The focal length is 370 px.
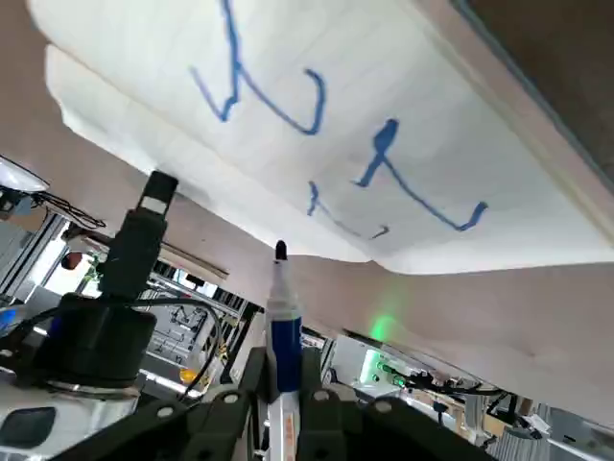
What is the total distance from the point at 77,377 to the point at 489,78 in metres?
0.303

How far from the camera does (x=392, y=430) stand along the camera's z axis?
92mm

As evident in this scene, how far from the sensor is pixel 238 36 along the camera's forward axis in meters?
0.109

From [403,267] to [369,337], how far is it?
0.681 m

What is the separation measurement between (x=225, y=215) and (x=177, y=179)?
0.060 metres

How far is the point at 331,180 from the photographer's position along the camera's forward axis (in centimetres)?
16.6

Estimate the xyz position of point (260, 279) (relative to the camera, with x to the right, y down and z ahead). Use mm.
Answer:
(-89, 87, 691)

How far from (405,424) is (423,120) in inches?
3.36

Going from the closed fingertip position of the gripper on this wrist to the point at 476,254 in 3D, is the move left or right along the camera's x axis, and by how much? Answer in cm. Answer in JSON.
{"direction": "right", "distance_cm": 8.7}

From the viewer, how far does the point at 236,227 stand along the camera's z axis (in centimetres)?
38.0

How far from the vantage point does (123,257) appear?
0.248m

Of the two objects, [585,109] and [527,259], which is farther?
[527,259]

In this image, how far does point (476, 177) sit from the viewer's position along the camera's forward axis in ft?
0.414

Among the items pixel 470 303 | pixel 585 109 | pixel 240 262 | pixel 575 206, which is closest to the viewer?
pixel 585 109

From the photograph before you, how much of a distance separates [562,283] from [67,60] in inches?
10.40

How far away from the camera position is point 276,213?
250mm

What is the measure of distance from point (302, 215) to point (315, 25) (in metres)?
0.137

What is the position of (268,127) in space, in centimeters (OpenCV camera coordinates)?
(-1.6, -4.2, 14.8)

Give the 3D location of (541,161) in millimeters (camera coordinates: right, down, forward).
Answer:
(70, -21, 110)

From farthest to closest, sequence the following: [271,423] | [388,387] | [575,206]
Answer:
[388,387], [271,423], [575,206]

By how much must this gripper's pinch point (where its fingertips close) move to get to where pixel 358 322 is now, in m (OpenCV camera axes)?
(0.101, 0.111, 0.527)

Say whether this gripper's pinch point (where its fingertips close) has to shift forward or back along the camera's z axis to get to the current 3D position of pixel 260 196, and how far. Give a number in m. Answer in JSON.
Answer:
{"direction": "forward", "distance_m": 0.073}

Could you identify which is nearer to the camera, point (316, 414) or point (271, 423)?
point (316, 414)

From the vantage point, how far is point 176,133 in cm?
19.5

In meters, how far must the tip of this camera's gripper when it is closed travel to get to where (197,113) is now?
0.114

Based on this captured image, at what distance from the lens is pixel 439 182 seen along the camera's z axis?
137mm

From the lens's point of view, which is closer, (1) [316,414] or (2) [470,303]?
(1) [316,414]
